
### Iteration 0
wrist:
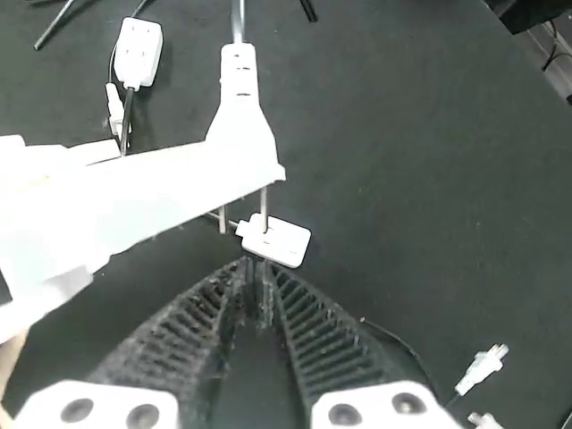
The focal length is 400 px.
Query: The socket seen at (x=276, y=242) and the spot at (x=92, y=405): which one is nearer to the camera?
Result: the spot at (x=92, y=405)
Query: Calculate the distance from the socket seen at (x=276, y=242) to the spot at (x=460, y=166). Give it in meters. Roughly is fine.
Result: 0.20 metres

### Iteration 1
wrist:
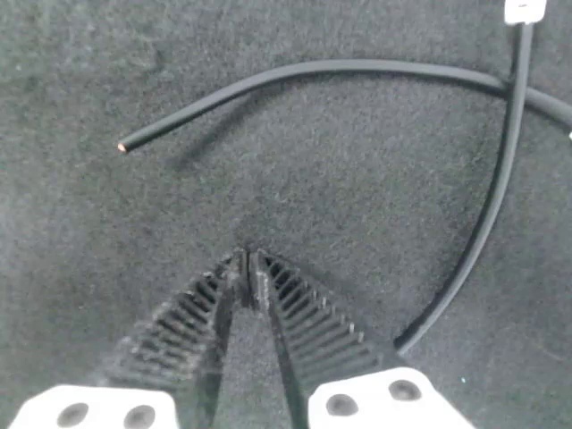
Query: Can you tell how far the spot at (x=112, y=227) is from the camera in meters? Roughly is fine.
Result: 0.13 metres
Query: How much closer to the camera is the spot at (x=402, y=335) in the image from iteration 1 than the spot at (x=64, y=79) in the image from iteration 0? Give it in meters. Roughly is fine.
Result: 0.20 metres

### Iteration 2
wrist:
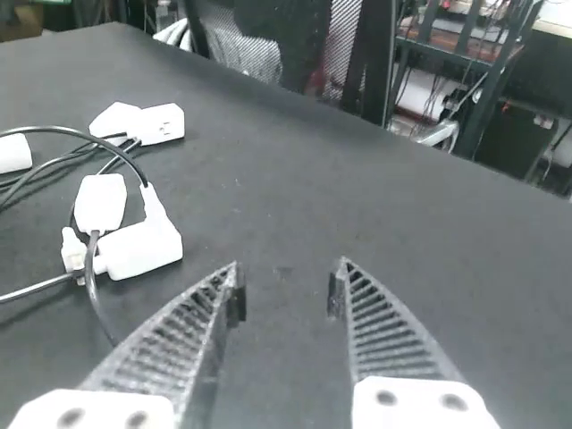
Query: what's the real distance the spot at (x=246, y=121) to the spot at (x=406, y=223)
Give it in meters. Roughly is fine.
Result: 0.21 metres
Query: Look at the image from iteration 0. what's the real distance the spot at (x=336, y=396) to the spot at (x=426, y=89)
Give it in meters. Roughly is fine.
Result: 0.38 metres
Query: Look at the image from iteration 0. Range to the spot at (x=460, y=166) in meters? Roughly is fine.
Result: 0.39 metres
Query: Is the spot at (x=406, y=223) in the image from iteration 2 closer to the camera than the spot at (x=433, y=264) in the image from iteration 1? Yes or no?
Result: no
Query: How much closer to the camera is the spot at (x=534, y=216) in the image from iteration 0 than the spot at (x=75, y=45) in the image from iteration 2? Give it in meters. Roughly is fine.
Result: 0.17 metres
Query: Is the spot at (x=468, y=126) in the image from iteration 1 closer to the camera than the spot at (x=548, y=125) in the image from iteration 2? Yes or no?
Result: yes
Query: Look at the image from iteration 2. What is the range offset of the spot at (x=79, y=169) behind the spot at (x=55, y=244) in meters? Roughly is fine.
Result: 0.07 metres
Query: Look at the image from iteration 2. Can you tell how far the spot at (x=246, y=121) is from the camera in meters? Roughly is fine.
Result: 0.44 metres
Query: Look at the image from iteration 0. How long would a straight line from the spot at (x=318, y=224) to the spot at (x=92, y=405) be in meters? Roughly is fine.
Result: 0.29 metres
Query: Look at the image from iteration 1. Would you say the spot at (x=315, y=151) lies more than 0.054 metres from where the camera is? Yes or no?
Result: yes
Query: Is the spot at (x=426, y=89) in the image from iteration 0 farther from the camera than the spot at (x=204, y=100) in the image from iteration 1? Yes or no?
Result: yes
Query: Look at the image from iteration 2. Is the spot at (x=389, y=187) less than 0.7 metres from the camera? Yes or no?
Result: yes
